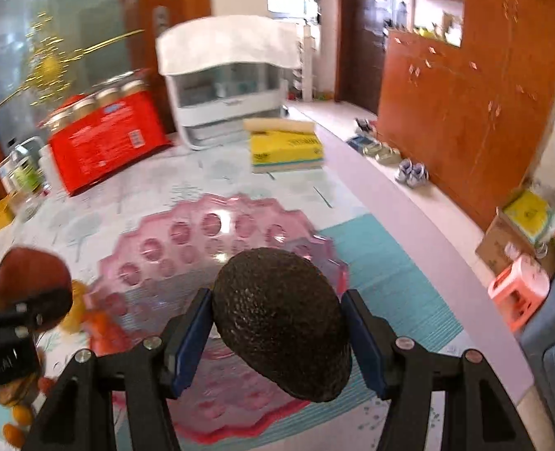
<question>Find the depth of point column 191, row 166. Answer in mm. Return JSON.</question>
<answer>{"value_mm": 508}</answer>
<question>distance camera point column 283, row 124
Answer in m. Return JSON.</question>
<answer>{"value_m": 0.451}</answer>
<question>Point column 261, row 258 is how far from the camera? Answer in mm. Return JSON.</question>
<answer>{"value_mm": 112}</answer>
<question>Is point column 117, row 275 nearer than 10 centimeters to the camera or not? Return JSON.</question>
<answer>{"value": false}</answer>
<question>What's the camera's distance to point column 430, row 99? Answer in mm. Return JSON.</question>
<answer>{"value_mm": 1401}</answer>
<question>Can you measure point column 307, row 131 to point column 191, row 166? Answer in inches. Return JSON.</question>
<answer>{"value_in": 9.9}</answer>
